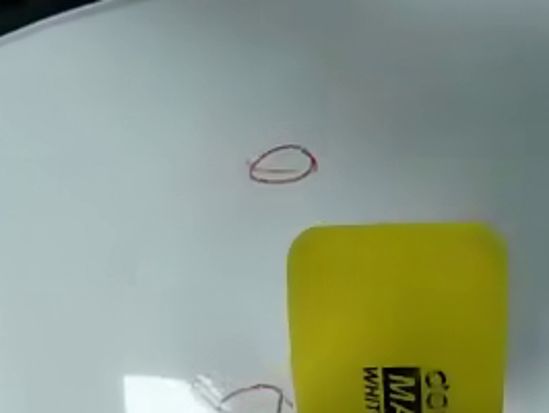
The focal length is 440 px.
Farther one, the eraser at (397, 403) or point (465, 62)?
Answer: Point (465, 62).
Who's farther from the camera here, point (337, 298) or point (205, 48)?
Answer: Point (205, 48).
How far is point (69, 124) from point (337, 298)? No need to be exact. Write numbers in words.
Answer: Thirty centimetres.
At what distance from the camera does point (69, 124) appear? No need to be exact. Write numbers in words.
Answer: Thirty-two centimetres.
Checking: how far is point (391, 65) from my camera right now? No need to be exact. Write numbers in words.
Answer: Twenty-seven centimetres.
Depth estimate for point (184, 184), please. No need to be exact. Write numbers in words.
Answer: Twenty-eight centimetres.
